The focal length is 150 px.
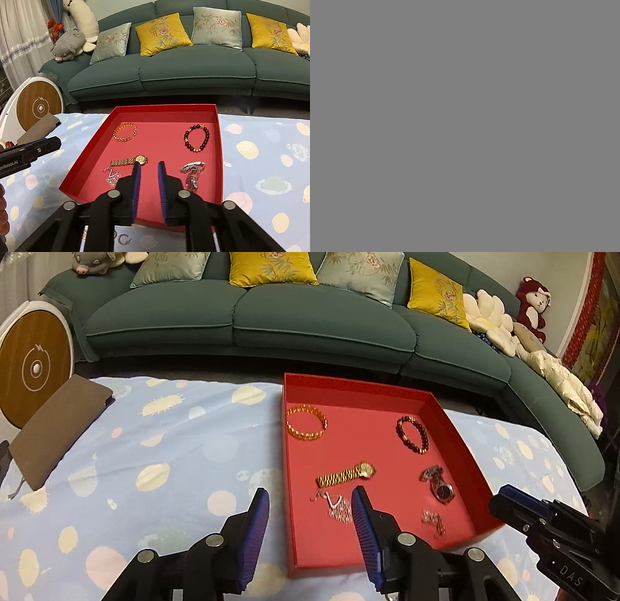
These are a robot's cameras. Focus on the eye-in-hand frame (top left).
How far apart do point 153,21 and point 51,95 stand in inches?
42.76

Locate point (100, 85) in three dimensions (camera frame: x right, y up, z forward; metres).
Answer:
(-0.381, 0.286, 0.973)

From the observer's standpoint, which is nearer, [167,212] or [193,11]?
[167,212]

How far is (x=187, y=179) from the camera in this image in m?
0.215

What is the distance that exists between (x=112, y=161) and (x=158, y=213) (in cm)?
14.0

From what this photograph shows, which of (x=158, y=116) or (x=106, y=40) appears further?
(x=106, y=40)

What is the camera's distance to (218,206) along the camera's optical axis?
0.066 m

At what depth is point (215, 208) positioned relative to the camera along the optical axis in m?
0.067

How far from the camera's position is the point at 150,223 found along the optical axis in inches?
5.78

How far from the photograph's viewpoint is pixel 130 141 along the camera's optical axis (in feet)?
1.058

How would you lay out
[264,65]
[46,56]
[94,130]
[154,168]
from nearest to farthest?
1. [154,168]
2. [94,130]
3. [264,65]
4. [46,56]

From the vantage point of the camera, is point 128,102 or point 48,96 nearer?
point 48,96

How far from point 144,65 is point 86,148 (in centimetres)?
75.3

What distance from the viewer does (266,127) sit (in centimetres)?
26.5

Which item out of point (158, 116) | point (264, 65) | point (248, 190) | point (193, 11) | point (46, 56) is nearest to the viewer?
point (248, 190)

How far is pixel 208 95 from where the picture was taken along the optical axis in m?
1.121

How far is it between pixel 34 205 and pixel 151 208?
0.265m

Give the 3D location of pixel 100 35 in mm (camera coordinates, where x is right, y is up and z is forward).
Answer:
(-562, 951, 1259)

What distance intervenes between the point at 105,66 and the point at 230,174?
3.644 feet

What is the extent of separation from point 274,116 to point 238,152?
88.8 cm

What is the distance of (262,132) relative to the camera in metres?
0.259

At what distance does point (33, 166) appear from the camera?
0.308m

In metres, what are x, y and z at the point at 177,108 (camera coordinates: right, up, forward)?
(0.048, 0.039, 0.318)
